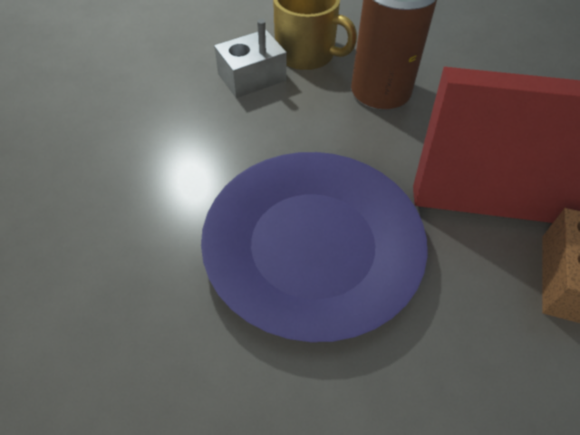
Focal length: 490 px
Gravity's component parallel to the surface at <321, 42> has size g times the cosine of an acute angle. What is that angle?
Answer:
1°
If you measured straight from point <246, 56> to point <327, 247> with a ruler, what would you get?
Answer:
23.1 cm
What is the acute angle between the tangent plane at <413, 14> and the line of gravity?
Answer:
0°
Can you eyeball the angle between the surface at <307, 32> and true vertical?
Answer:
1°
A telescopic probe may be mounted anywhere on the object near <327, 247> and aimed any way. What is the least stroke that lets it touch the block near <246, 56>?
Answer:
11.1 cm
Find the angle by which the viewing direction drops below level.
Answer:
54°
